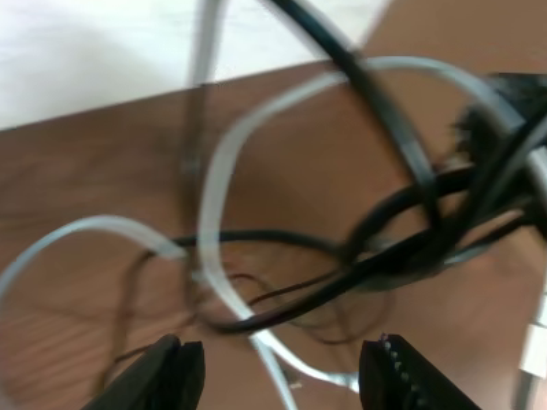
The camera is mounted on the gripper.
the point at (70,76) range from camera - 579 millimetres
the point at (450,346) range from camera - 694 millimetres
the point at (144,139) range from camera - 669 millimetres
the point at (88,358) range from camera - 491 millimetres
the point at (117,339) range from camera - 512 millimetres
the point at (221,162) range from camera - 687 millimetres
the point at (315,3) distance to camera - 764 millimetres
